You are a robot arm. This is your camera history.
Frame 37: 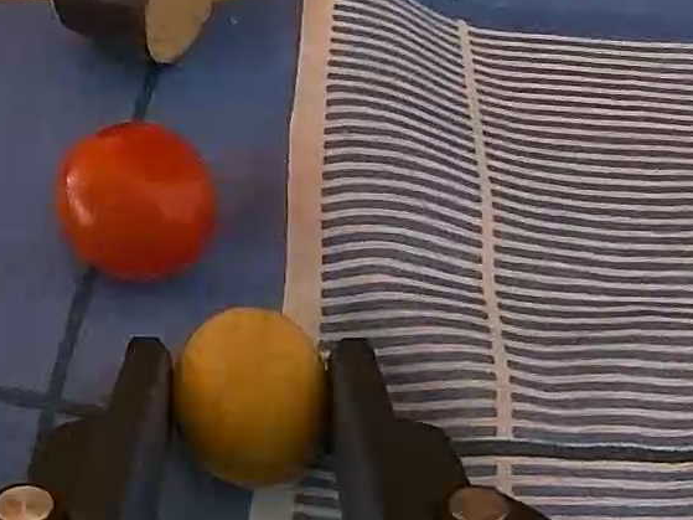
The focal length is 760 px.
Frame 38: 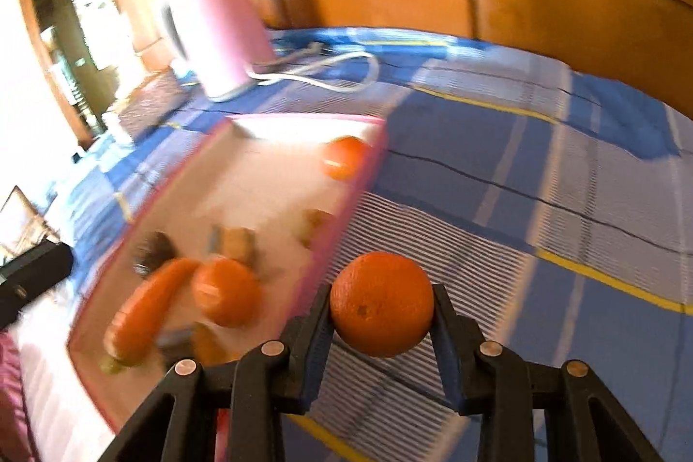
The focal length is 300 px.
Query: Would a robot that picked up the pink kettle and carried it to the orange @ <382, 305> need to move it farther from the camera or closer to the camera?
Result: closer
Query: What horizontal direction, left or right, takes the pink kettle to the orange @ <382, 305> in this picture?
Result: right
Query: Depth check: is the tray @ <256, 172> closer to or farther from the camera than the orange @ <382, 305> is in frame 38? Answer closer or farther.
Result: farther
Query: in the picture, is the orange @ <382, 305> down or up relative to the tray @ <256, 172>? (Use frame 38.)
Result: down
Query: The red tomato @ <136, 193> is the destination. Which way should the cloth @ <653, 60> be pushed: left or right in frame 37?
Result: left
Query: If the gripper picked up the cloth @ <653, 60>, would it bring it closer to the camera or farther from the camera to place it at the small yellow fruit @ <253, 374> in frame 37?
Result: closer
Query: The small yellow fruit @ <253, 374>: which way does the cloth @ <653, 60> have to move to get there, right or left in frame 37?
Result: left
